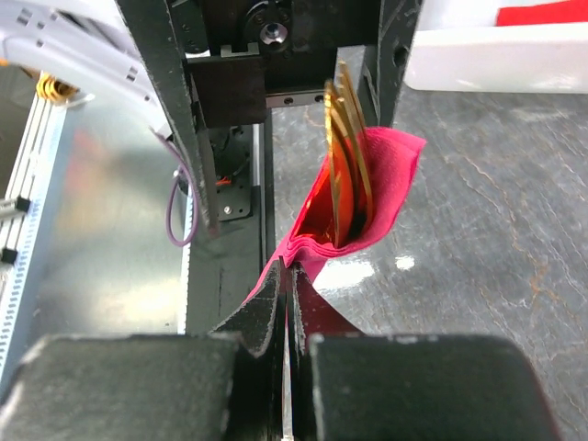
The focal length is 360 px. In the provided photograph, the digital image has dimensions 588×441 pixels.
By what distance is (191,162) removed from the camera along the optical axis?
180 millimetres

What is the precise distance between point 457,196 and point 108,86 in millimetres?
429

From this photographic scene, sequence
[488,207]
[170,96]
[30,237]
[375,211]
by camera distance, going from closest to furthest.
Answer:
[375,211], [170,96], [488,207], [30,237]

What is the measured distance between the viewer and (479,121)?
0.47 metres

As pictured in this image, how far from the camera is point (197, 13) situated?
0.17 metres

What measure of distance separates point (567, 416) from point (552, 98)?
36.1cm

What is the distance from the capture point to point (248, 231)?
0.52 meters

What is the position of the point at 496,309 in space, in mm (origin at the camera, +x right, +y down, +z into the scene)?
(222, 95, 387)

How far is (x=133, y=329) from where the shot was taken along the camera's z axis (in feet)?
1.74

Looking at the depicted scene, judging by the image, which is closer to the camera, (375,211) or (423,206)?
(375,211)

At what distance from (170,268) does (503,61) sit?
0.52 metres

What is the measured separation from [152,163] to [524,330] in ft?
1.99

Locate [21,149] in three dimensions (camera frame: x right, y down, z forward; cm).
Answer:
(-61.1, -16.3, 80.2)

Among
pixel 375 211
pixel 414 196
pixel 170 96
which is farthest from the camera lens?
pixel 414 196

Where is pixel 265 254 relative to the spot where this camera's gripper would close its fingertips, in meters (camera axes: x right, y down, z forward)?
(-0.035, 0.026, 0.355)

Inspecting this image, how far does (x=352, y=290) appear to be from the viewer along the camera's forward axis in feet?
1.46

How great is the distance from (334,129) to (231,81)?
0.11 metres

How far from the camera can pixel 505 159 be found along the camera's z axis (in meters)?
0.44

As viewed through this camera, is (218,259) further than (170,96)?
Yes

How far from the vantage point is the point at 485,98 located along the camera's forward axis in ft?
1.56

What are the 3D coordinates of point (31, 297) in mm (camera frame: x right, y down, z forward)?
(-461, 134, 628)

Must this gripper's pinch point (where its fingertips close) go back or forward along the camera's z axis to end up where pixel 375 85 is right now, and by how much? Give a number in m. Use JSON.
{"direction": "forward", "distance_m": 0.029}

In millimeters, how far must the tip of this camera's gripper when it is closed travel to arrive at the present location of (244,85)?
116

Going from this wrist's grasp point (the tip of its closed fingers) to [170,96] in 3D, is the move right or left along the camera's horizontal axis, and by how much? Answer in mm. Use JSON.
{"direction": "left", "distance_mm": 56}

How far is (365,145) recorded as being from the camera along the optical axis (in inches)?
4.92

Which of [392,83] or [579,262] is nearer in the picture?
[392,83]

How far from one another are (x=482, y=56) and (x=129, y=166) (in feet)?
1.92
